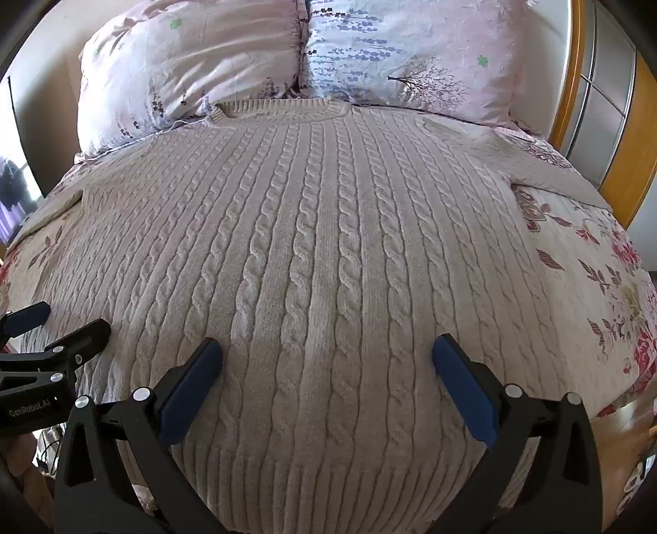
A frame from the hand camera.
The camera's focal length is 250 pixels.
(1) Which sits in front relative to the camera, point column 207, row 198 or point column 504, row 157? Answer in JSON.
Solution: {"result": "point column 207, row 198"}
(2) Which sits in front relative to the camera, point column 541, row 258 or point column 334, row 90? Answer in JSON.
Solution: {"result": "point column 541, row 258"}
(3) Which sits in front relative to the camera, point column 486, row 300 or point column 459, row 150? Answer in JSON.
Solution: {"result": "point column 486, row 300"}
(4) Estimate the real-world distance between point column 504, row 157 and point column 207, row 198. Measure in cm. Round it. Answer in JSON.
Solution: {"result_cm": 37}
(5) Could you estimate how far point column 269, row 176 is from the camera? Measure in cm. Round it. Answer in JSON.
Solution: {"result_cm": 21}
(6) Find the real distance, not the image one, between point column 459, row 150 and point column 269, row 176. Measure in cm. Round it. Answer in JSON.
Solution: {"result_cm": 23}
